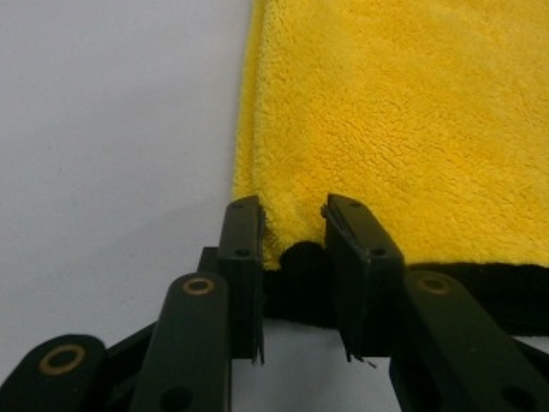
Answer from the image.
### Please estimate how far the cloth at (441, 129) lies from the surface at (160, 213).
9.4 centimetres

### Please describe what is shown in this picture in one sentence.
A black two-fingered gripper is positioned at the corner of a folded, fluffy yellow cloth with a black edge, which lies on a plain pale surface.

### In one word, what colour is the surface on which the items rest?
White

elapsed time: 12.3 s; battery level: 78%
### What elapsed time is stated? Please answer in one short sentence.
The stated elapsed time is 12.3 s.

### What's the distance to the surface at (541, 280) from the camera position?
9.6 centimetres

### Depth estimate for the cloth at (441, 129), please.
12.2 centimetres

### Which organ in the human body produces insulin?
The pancreas

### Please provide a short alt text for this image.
A black gripper reaches toward the corner of a folded yellow cloth.

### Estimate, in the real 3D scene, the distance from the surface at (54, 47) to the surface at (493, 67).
17.2 centimetres

